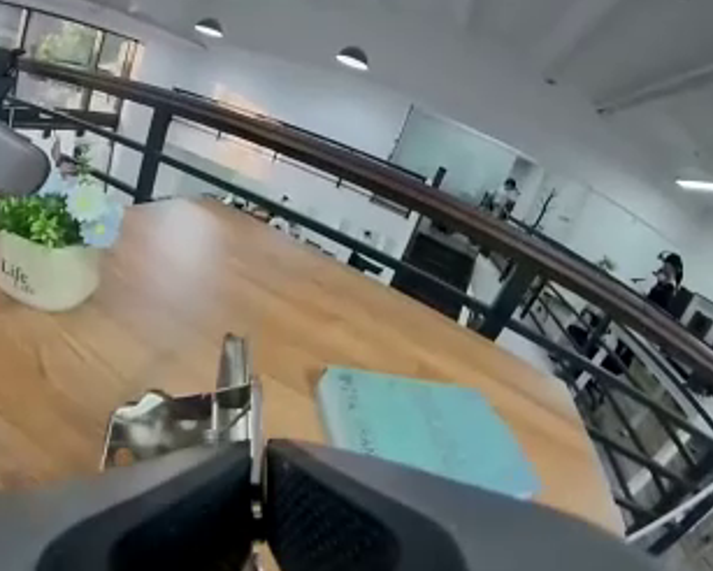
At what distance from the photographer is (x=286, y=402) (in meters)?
0.360

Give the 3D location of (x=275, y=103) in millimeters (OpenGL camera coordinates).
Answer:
(-1304, 3223, -5614)

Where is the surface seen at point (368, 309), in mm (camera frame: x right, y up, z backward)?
(22, -45, -654)

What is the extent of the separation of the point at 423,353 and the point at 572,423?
1.112 ft

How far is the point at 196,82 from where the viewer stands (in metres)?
5.515

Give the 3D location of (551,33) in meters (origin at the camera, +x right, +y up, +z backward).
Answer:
(2.693, 3.131, -3.874)

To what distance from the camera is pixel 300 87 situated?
217.23 inches

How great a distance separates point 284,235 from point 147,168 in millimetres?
693

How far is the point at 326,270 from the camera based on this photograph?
2.402 ft

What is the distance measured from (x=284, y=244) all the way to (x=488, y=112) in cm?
575.2

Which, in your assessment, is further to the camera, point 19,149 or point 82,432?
point 82,432

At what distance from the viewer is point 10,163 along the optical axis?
0.303 ft

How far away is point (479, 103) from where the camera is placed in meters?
5.262

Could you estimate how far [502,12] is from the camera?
3916 millimetres

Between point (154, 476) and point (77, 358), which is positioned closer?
point (154, 476)

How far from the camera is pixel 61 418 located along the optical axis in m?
0.206

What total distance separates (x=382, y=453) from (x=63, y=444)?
272mm

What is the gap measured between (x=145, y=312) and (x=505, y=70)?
6.050 meters

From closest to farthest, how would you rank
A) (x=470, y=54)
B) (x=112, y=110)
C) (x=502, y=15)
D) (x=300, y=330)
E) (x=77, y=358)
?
(x=77, y=358), (x=300, y=330), (x=502, y=15), (x=470, y=54), (x=112, y=110)

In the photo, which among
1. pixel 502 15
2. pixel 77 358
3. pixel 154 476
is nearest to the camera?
pixel 154 476

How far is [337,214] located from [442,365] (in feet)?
16.730

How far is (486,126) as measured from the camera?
5.467m

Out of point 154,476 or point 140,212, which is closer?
point 154,476
